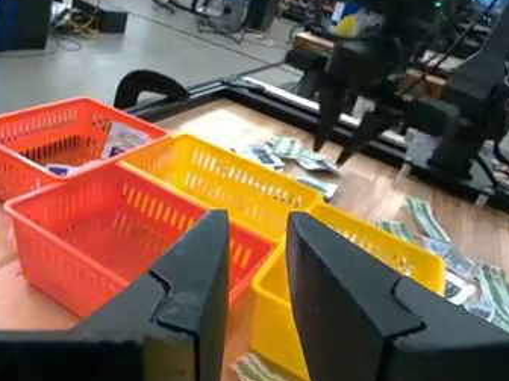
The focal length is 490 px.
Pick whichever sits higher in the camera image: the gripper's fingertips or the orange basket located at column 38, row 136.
The orange basket located at column 38, row 136.
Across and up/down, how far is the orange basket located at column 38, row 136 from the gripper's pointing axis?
180 mm left / 85 mm down.
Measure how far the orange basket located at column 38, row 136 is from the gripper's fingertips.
Approximately 400 mm.
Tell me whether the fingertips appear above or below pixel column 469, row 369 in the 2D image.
Above.
